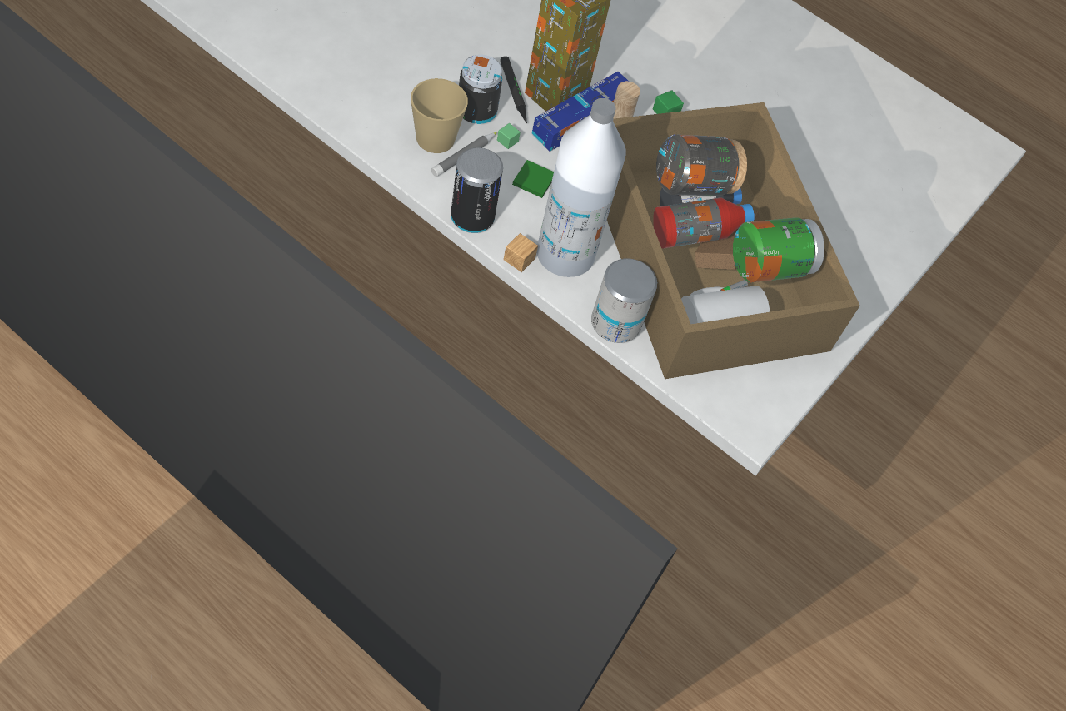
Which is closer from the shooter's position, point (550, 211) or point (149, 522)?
point (550, 211)

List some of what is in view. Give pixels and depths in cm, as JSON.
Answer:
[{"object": "jar", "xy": [778, 249], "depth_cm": 165.3}]

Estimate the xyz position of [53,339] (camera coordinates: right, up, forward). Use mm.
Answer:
(-886, 30, 2220)

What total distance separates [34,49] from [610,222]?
0.83 m

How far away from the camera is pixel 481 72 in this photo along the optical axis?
1825mm

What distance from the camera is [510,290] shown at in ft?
8.57

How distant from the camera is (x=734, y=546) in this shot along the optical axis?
7.741 ft

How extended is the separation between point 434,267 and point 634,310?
104.7 centimetres

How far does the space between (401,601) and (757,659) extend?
0.78m

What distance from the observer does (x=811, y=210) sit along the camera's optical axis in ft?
5.69

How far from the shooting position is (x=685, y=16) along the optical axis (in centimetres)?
209.2

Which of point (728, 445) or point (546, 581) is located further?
point (728, 445)

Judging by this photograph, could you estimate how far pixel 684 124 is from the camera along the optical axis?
1.81 meters

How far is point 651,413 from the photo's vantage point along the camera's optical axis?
98.23 inches

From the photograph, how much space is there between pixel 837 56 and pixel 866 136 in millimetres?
185

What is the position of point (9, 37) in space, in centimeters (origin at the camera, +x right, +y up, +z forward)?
(-62.2, 37.8, 142.7)

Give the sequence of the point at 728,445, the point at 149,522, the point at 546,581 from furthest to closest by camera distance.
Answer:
the point at 149,522 → the point at 728,445 → the point at 546,581

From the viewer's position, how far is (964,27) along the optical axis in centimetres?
327.4
